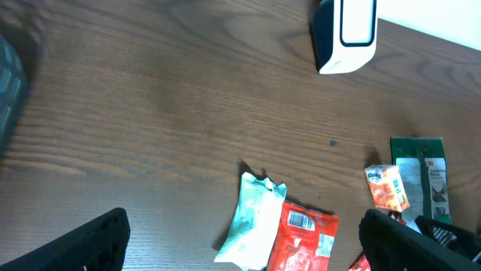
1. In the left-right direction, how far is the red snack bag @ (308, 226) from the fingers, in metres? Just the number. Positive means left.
-0.099
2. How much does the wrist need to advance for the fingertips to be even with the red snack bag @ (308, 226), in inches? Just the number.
7.8
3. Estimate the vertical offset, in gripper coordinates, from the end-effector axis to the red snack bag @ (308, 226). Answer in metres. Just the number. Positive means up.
-0.211
